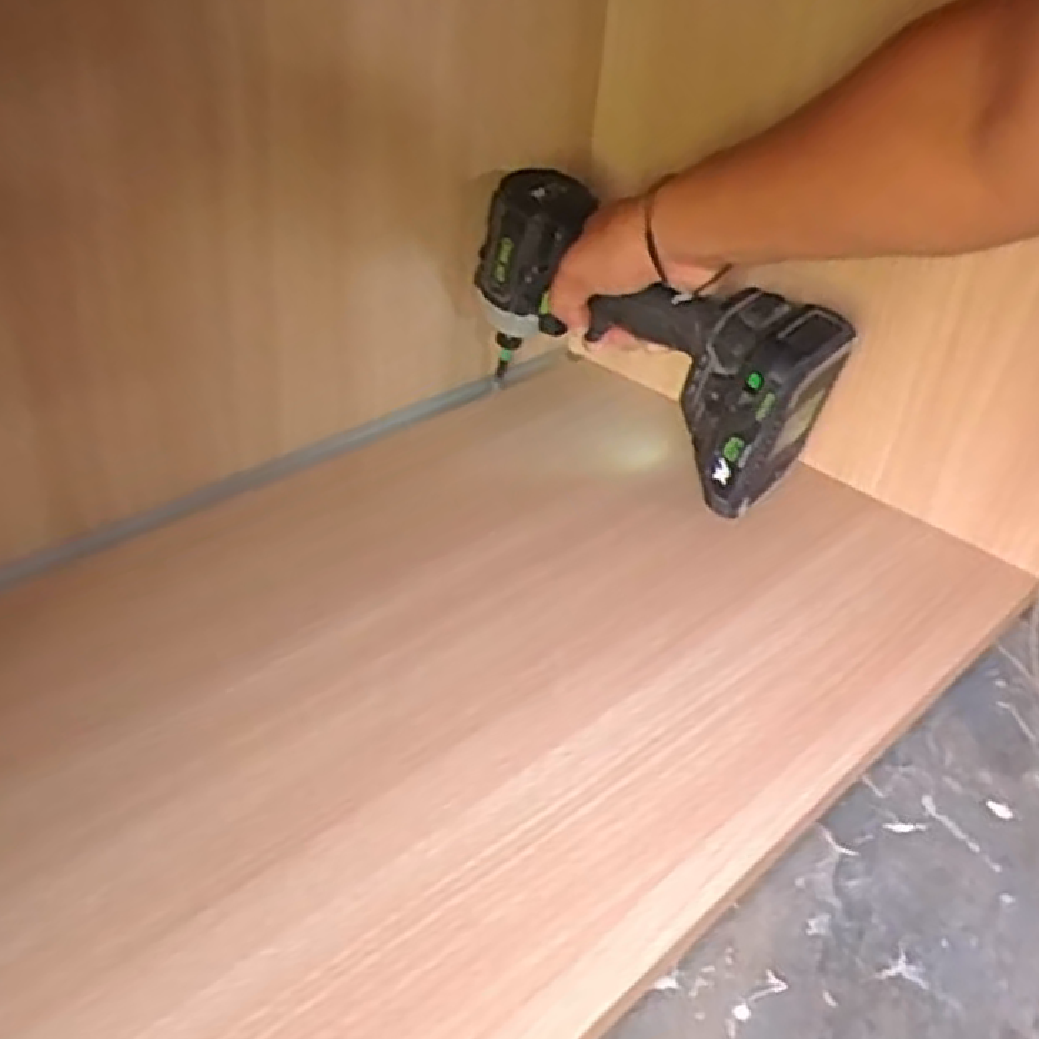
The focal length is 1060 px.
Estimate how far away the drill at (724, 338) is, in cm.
65.0
